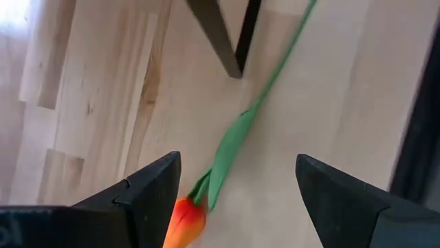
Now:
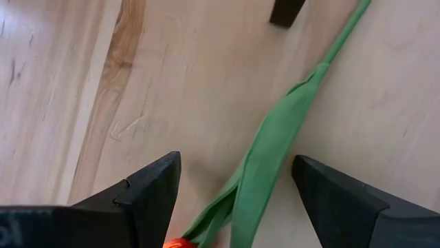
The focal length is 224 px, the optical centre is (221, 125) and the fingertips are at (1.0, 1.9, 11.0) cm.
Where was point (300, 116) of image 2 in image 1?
[245, 130]
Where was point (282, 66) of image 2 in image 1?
[238, 100]
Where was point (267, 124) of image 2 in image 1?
[227, 134]
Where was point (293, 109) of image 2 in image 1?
[241, 127]
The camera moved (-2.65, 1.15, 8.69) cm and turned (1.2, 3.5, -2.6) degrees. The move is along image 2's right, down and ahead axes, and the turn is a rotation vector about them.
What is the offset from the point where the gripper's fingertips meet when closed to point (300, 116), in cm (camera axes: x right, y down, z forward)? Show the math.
Same point in image 1: (245, 130)
Lens distortion: small
Without the rotation = (245, 130) rotated by (-1.2, -3.5, 2.6) degrees = (231, 135)
Disparity in x = 231 − 300 = -69 px
Pixels from centre = 231 − 221 = 10 px
Depth = (focal length × move right − pixels from centre × move ahead) / disparity = (224 × (-2.65) − 10 × 8.69) / (-69) = (-593.6 − 86.9) / (-69) = -680.5 / (-69) = 9.9 cm
Right of the camera = (x − centre x) × depth / focal length = (300 − 221) × 9.9 / 224 = 3.5 cm
Down from the camera = (y − centre y) × depth / focal length = (116 − 125) × 9.9 / 224 = -0.4 cm
From the fingertips = (right, down, depth) − fingertips = (3.5, -0.4, 9.9) − (1.0, 1.9, 11.0) = (2.5, -2.3, -1.1) cm
Would the fingertips close on that exact spot? no
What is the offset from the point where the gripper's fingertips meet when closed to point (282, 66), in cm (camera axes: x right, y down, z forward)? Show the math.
Same point in image 1: (238, 100)
Lens distortion: small
Without the rotation = (238, 100) rotated by (-1.2, -3.5, 2.6) degrees = (225, 105)
Disparity in x = 225 − 282 = -57 px
Pixels from centre = 225 − 221 = 4 px
Depth = (focal length × move right − pixels from centre × move ahead) / disparity = (224 × (-2.65) − 4 × 8.69) / (-57) = (-593.6 − 34.76) / (-57) = -628.36 / (-57) = 11.0 cm
Right of the camera = (x − centre x) × depth / focal length = (282 − 221) × 11.0 / 224 = 3.0 cm
Down from the camera = (y − centre y) × depth / focal length = (66 − 125) × 11.0 / 224 = -2.9 cm
From the fingertips = (right, down, depth) − fingertips = (3.0, -2.9, 11.0) − (1.0, 1.9, 11.0) = (2.0, -4.8, 0.0) cm
Would the fingertips close on that exact spot? no
